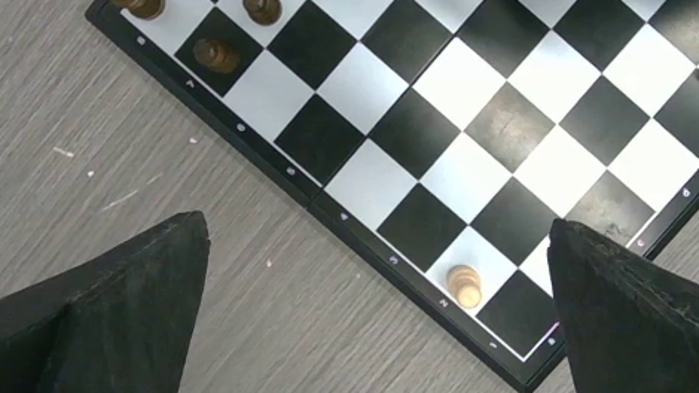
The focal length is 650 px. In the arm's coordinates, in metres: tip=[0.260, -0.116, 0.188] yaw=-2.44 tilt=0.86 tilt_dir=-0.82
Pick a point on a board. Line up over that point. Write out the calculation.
Board: pixel (485, 90)
Where the gripper would land: (395, 183)
Gap right in the picture ≈ 0.042 m
Gap up in the picture ≈ 0.044 m
Picture right, in the arm's axes = (cos(yaw), sin(yaw)) = (cos(-2.44), sin(-2.44)) = (-0.764, -0.645)
Picture up, in the arm's axes = (-sin(yaw), cos(yaw)) = (0.645, -0.764)
Move = gap right × picture right + gap up × picture up = 0.042 × (-0.764, -0.645) + 0.044 × (0.645, -0.764) = (-0.004, -0.061) m
Goal = tip + move = (0.260, -0.116) + (-0.004, -0.061) = (0.256, -0.177) m
Length of the move = √((-0.004)² + (-0.061)²) = 0.061 m
Lined up before moving (within 0.02 m)? 0.061 ≥ 0.02, so no
